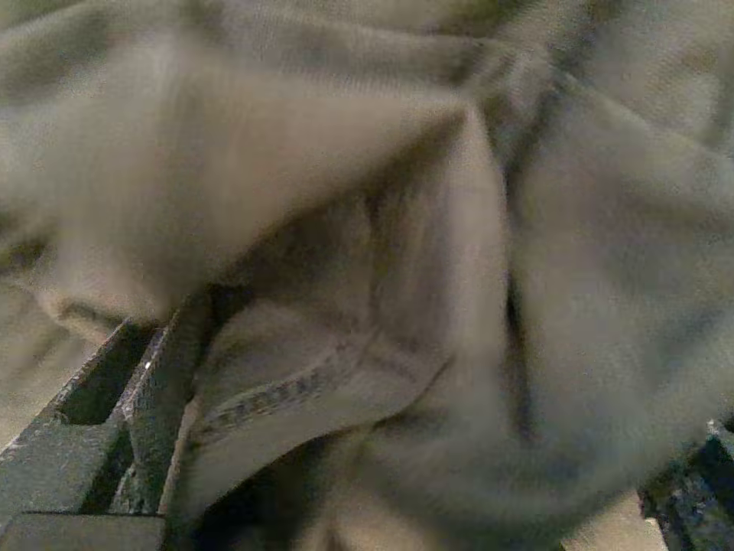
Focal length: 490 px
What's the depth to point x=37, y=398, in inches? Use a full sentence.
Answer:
From where the picture was taken, point x=37, y=398 is about 3.8 inches away.
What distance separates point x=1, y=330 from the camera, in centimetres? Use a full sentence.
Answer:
Measured from the camera, point x=1, y=330 is 10.0 centimetres away.
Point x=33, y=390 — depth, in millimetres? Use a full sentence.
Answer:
Looking through the camera, point x=33, y=390 is about 97 millimetres away.
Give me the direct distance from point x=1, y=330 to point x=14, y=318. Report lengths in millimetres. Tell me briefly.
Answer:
Straight-line distance, point x=1, y=330 to point x=14, y=318: 4 millimetres.
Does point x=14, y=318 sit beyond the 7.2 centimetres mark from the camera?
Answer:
Yes
